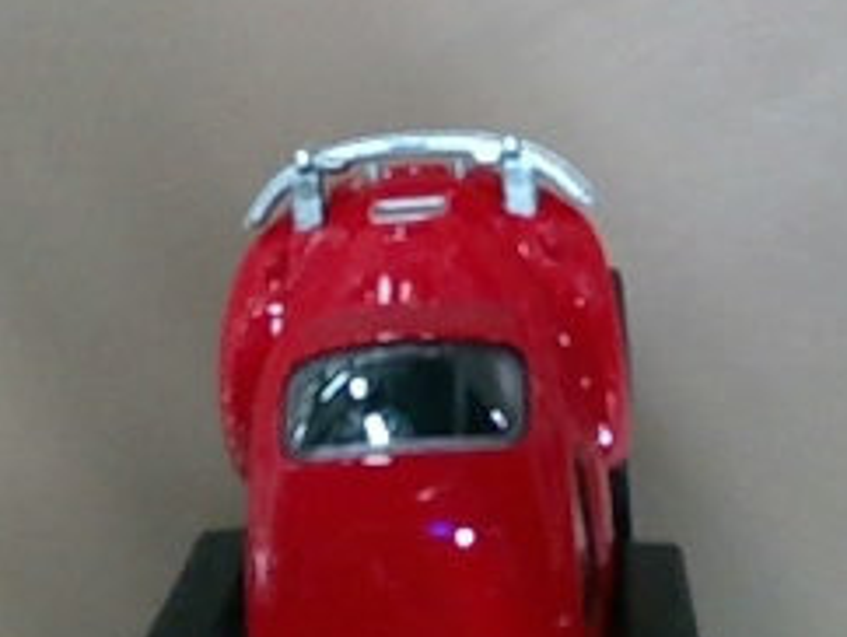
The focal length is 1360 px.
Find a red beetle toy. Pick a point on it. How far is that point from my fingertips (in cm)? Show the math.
Where the fingertips would meet: at (447, 621), depth ≈ 16.4 cm
Red beetle toy: at (425, 369), depth ≈ 13.4 cm
Ahead = object depth - fingertip depth = 13.4 - 16.4 = -3.0 cm
Right of the fingertips ≈ 0.0 cm
Down from the fingertips ≈ -3.6 cm
Distance = √(ahead² + right² + down²) = √((-3.0)² + 0.0² + (-3.6)²) = 4.7 cm
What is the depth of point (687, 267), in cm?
25.3
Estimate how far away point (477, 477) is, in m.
0.13
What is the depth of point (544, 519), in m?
0.13
